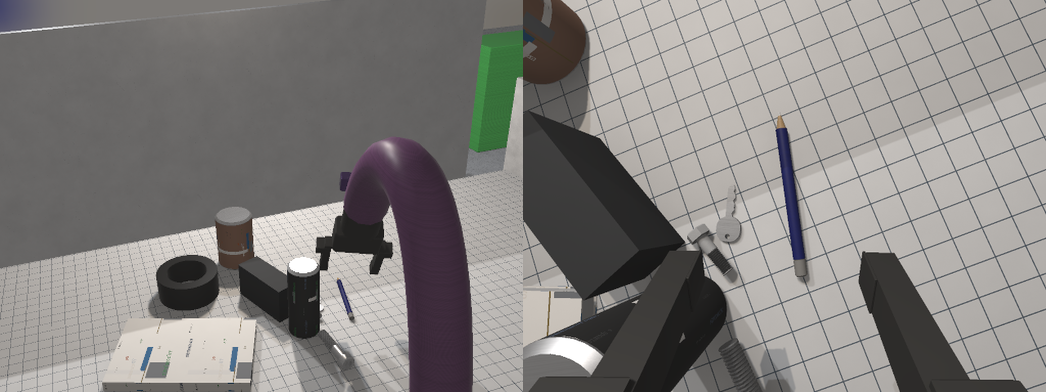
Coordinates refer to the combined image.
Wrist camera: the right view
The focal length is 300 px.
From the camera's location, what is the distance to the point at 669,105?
250 millimetres

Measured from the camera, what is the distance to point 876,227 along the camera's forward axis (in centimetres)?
22.7

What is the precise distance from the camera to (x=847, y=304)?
0.225 meters

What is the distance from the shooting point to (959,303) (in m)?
0.218

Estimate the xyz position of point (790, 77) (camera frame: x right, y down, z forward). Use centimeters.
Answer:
(0.5, -9.6, 24.3)

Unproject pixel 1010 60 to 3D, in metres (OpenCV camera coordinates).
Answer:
(0.174, -0.105, 0.229)

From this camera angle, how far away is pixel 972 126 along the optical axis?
22.7 cm

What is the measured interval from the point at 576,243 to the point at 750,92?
16.3cm

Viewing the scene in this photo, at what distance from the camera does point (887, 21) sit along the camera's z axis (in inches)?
9.43

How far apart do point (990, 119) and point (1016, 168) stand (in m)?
0.041

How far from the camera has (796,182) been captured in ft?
0.772

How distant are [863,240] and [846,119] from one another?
0.096 metres

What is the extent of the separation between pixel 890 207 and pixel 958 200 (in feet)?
0.167

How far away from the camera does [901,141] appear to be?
0.231m

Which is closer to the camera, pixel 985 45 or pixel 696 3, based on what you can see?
pixel 985 45

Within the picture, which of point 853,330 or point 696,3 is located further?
point 696,3

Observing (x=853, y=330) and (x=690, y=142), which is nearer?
(x=853, y=330)
